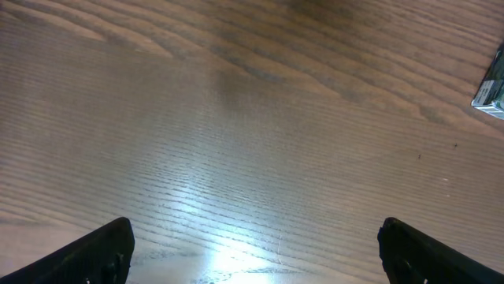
The separation between the fingertips and the green packet measures 276 mm.
